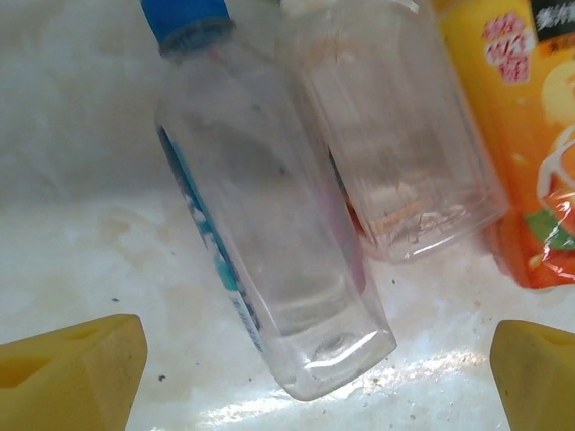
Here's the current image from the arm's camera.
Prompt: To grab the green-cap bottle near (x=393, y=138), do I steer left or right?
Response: Relative to the gripper, the green-cap bottle near (x=393, y=138) is on the right.

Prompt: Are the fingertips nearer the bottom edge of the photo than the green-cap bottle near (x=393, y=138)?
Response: Yes.

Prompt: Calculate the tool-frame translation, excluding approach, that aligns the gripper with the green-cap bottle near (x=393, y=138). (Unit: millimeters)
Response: In the gripper's frame, pointing the fingers straight at the green-cap bottle near (x=393, y=138) calls for a shift of 28 mm right and 24 mm up.

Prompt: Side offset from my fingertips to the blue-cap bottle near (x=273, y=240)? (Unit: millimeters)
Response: In the left-right direction, the blue-cap bottle near (x=273, y=240) is displaced from the claw by 16 mm left.

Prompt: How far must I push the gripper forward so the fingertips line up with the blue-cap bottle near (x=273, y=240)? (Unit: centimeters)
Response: Only counting the approach direction, the blue-cap bottle near (x=273, y=240) is forward of the fingertip plane by 4.8 cm.

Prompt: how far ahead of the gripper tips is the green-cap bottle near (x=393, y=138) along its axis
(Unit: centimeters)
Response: In the gripper's forward direction, the gap from the tips to the green-cap bottle near (x=393, y=138) measures 7.4 cm.

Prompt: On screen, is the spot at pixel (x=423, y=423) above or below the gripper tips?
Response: The spot at pixel (x=423, y=423) appears below the gripper tips in the 2D image.

